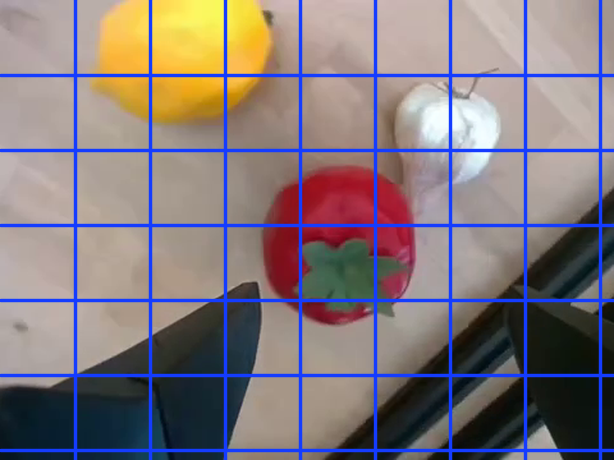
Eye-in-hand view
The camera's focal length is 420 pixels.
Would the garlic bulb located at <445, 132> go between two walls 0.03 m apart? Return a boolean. false
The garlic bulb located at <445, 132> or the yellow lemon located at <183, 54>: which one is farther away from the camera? the garlic bulb
